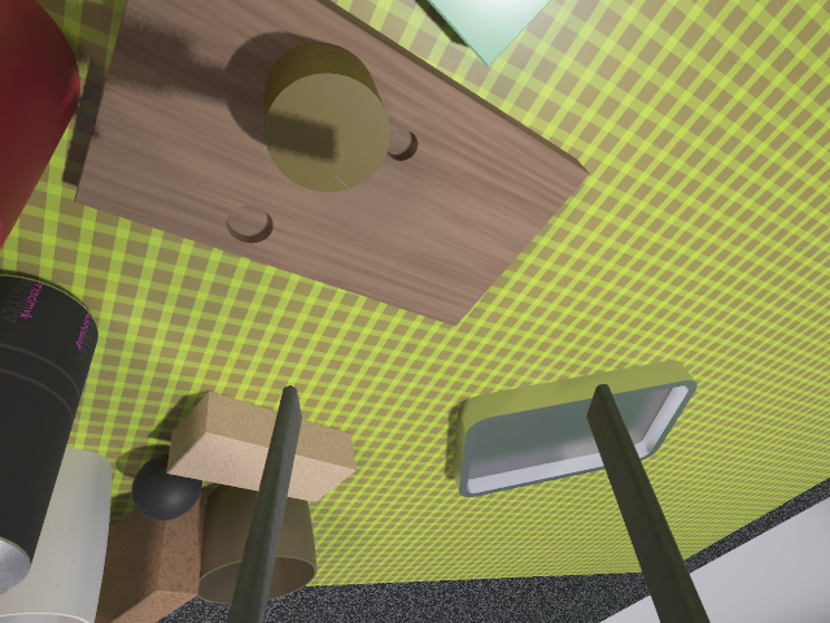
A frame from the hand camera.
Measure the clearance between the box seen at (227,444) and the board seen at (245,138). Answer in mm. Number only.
115
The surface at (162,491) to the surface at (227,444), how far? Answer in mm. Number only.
58
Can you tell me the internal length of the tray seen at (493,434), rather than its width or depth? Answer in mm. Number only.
174
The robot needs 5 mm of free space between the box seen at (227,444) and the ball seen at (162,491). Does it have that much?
yes
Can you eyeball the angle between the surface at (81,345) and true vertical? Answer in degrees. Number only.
0
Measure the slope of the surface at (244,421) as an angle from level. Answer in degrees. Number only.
90
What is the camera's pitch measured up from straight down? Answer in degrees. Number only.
46
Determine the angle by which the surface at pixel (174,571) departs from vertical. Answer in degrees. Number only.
0
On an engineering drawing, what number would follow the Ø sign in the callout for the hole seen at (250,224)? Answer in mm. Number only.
20
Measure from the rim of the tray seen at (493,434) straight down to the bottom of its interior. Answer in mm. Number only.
13
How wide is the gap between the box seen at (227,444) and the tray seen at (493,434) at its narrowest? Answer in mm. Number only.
82
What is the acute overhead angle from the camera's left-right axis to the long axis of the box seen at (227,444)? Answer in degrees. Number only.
43
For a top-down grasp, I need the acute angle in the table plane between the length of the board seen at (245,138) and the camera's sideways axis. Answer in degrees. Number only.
34
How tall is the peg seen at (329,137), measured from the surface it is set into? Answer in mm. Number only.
30
